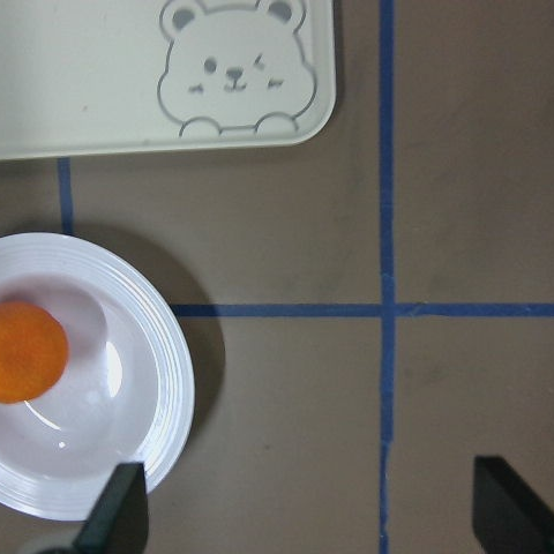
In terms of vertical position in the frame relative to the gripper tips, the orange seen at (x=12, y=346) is further up.
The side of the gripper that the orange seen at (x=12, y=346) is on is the left.
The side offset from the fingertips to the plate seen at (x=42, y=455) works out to 192 mm left.
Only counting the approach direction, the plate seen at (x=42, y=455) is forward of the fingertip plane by 257 mm.
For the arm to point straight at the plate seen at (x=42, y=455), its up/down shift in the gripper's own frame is 114 mm down.
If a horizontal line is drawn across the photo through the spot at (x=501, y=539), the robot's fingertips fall above it.
